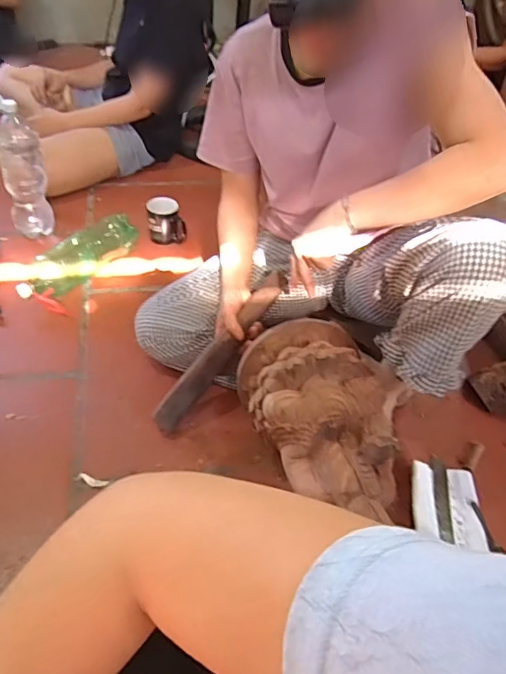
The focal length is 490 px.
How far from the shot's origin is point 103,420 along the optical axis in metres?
0.918

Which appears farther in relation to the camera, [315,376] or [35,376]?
[35,376]

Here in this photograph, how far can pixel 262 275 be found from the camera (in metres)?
0.976

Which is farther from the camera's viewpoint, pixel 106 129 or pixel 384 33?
pixel 106 129

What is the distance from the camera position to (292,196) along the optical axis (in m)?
0.913

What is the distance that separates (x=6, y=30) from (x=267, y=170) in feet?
5.834

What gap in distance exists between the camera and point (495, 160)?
2.203 feet

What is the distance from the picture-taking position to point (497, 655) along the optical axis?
0.142 meters

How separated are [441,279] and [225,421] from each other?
1.537 ft

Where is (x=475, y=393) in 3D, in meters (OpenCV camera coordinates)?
(0.449, 0.118, 1.034)

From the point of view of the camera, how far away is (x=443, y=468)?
91.2cm

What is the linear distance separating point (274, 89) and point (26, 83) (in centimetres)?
113.0

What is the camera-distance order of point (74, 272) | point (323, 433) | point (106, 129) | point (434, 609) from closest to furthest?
point (434, 609), point (323, 433), point (74, 272), point (106, 129)

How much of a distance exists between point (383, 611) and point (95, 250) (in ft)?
4.240

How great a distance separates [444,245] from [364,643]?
586mm

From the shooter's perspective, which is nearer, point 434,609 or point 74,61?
point 434,609

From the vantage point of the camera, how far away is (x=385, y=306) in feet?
2.720

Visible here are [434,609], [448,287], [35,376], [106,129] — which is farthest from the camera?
[106,129]

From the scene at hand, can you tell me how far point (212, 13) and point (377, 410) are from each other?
2138 millimetres

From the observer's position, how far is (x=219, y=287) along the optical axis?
967mm

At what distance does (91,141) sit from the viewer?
54.55 inches

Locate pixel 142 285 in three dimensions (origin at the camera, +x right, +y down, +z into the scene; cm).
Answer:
(-27.7, -12.6, 121.7)

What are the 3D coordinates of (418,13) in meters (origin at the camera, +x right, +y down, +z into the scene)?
(0.215, -0.425, 0.680)
